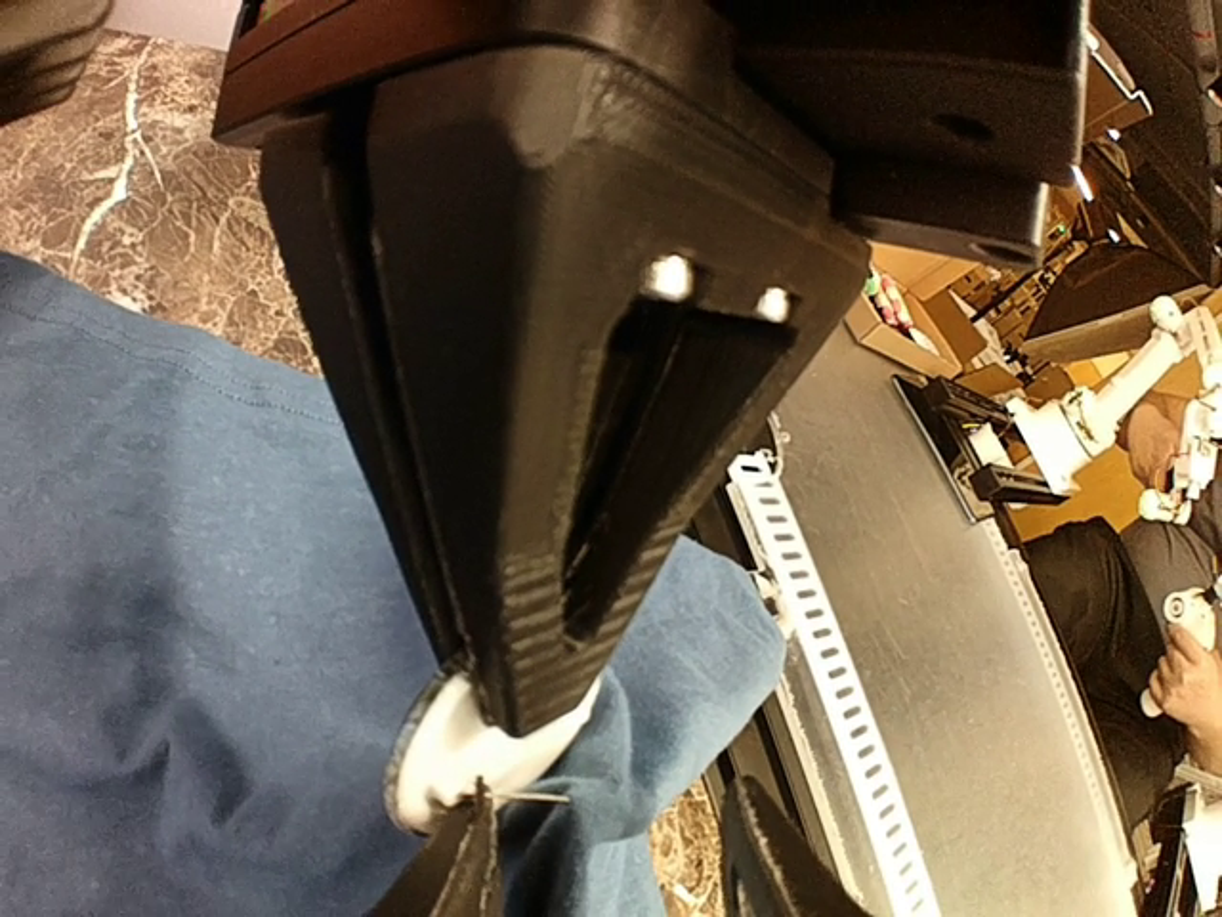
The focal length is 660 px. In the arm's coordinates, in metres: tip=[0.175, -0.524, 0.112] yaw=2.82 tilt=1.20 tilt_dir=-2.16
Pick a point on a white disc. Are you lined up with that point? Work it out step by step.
White disc: pixel (445, 751)
Where the gripper would land if it went straight down: (585, 814)
Error right in the image: about -0.029 m
Error up in the image: about 0.004 m
Image right, in the arm's axes = (cos(yaw), sin(yaw)) = (cos(2.82), sin(2.82)) = (-0.949, 0.316)
Image up, in the arm's axes = (-sin(yaw), cos(yaw)) = (-0.316, -0.949)
Move = error right * image right + error up * image up = -0.029 * (-0.949, 0.316) + 0.004 * (-0.316, -0.949) = (0.026, -0.013) m
New position = tip + move = (0.175, -0.524) + (0.026, -0.013) = (0.201, -0.537) m
Distance to move = sqrt(0.026^2 + (-0.013)^2) = 0.029 m
Lined up (within 0.02 m)? 0.029 >= 0.02, so no
